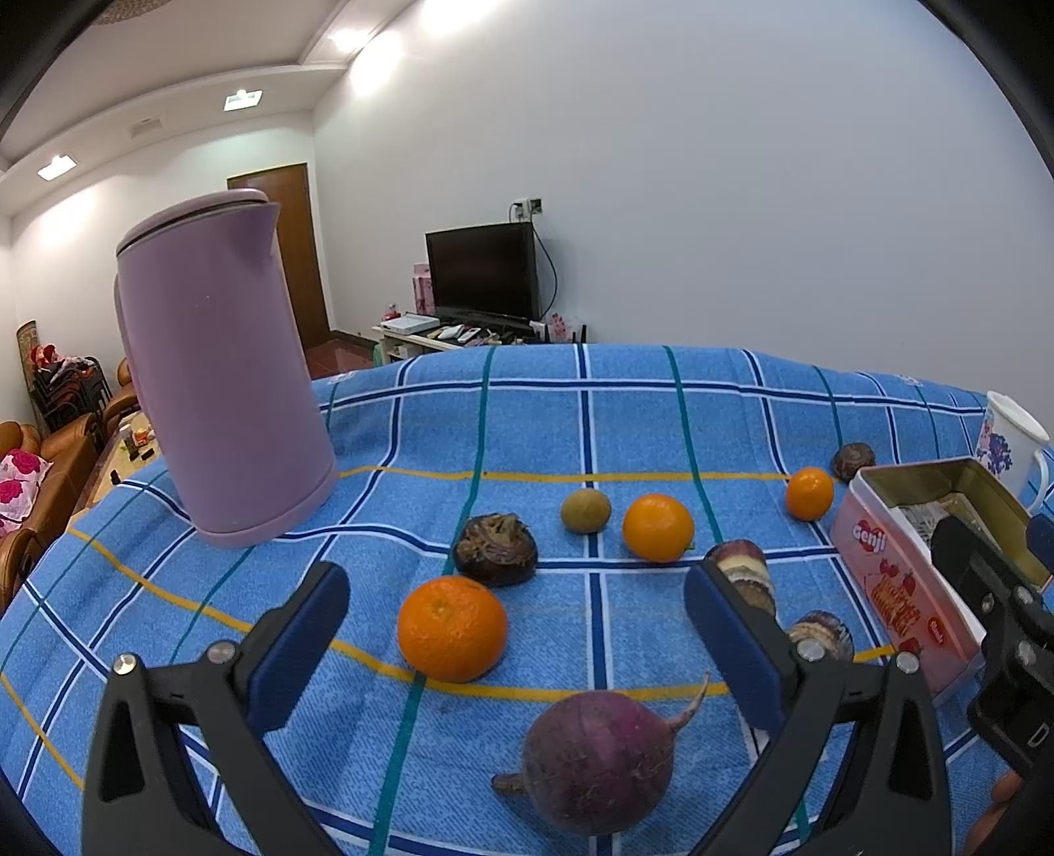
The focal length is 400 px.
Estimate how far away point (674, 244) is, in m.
1.21
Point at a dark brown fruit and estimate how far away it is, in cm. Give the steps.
Position in the image: (495, 548)
Endpoints: (452, 550), (537, 550)
Size in pixels = 537 - 452 = 85 px
Physical size ~ 4.4 cm
Distance = focal length * physical size / size in pixels = 400 * 4.4 / 85 = 20.7 cm
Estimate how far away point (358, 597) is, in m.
0.18
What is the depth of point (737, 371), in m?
0.31
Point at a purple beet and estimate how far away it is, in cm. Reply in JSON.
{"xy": [595, 761], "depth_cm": 8.6}
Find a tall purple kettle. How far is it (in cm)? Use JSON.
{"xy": [217, 402], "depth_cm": 19.7}
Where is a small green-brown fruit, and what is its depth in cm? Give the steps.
Position in the image: (584, 509)
Endpoints: (559, 511), (611, 511)
Size in pixels = 611 - 559 = 52 px
Physical size ~ 3.1 cm
Distance = focal length * physical size / size in pixels = 400 * 3.1 / 52 = 23.8 cm
